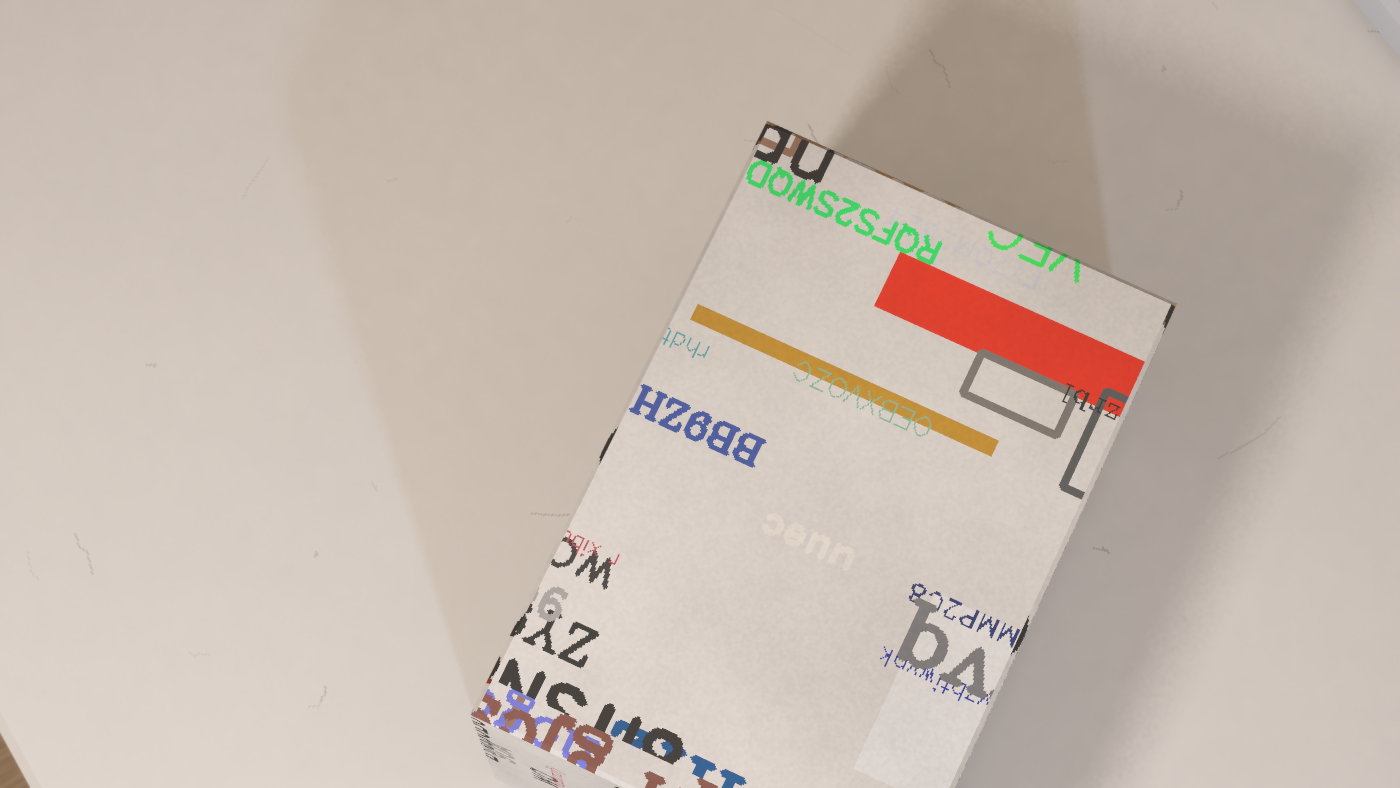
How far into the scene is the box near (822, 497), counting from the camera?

approx. 56.3 centimeters

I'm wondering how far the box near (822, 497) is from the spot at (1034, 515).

approx. 3.5 centimeters

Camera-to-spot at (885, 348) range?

approx. 57.0 centimeters

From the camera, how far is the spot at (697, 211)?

approx. 64.8 centimeters

